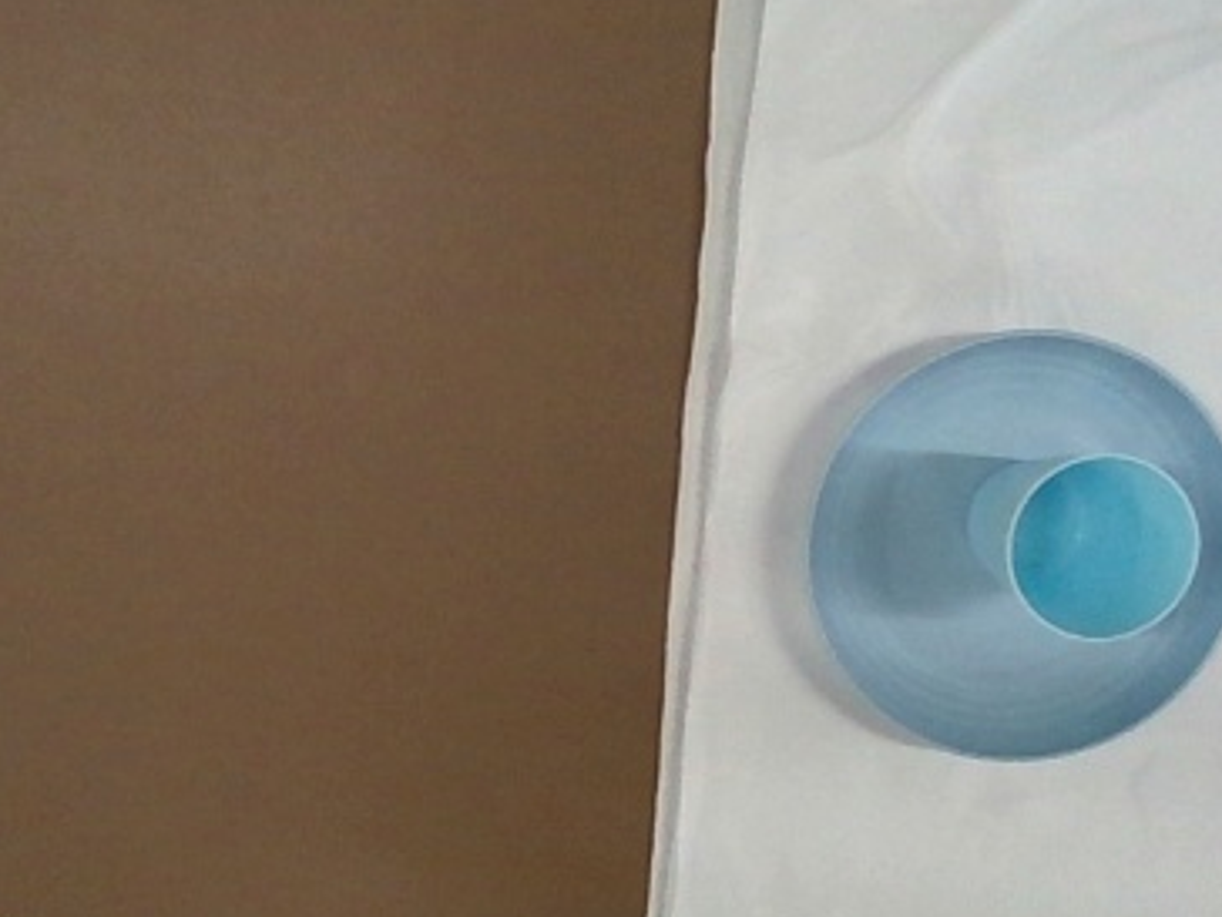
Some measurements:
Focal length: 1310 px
> Give me the width of the cup, please.
9.3 cm
> Depth reading at the cup?
56.5 cm
